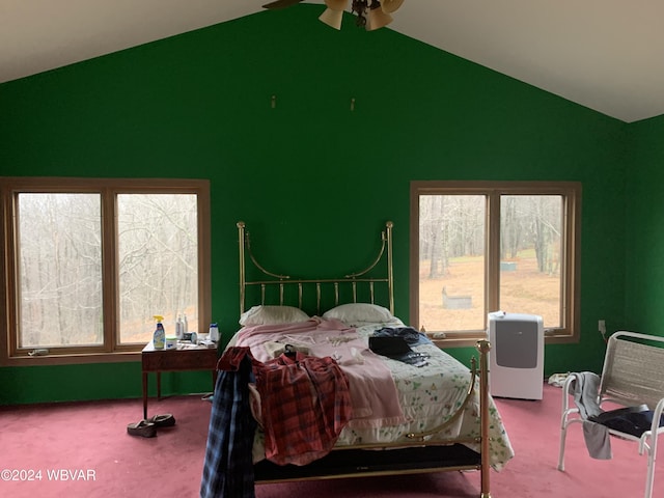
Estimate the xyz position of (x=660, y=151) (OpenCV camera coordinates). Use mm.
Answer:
(3017, -891, 4492)

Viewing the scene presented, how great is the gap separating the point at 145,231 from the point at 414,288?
8.30 feet

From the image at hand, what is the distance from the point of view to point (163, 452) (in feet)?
10.8

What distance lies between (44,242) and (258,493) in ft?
9.60

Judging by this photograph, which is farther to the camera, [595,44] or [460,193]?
[460,193]

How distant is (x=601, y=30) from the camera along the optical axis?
348cm

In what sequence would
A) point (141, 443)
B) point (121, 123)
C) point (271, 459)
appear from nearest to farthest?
point (271, 459) < point (141, 443) < point (121, 123)

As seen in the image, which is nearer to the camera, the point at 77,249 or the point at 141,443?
the point at 141,443

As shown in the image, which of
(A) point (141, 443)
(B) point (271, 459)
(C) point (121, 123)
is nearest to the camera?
(B) point (271, 459)

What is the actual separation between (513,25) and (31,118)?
4011 mm

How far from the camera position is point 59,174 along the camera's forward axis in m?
4.20

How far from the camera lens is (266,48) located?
14.6 feet

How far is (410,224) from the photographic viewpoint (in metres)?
4.63

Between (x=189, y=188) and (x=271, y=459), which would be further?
(x=189, y=188)

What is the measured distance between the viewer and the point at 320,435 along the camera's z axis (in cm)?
250

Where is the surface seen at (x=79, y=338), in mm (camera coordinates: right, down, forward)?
(-2233, 793, 4320)

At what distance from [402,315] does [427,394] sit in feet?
6.49

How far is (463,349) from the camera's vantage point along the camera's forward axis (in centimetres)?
474

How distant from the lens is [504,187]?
474 cm

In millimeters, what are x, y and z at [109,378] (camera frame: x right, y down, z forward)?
(-1965, 1140, 4316)

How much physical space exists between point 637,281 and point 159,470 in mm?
4556

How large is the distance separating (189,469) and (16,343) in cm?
225

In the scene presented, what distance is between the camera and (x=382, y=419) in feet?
8.58
